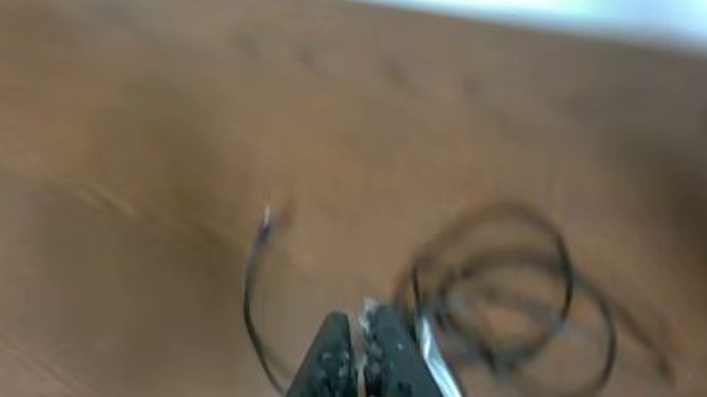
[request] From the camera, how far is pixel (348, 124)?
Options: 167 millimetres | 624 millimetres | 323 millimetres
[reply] 624 millimetres
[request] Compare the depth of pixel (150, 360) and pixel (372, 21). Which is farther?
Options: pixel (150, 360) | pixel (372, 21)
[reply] pixel (372, 21)
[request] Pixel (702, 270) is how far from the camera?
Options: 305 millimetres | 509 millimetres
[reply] 509 millimetres
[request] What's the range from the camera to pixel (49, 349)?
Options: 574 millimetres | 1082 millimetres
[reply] 574 millimetres
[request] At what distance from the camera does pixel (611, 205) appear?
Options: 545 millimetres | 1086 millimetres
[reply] 545 millimetres
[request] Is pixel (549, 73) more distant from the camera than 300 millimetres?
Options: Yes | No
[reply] Yes
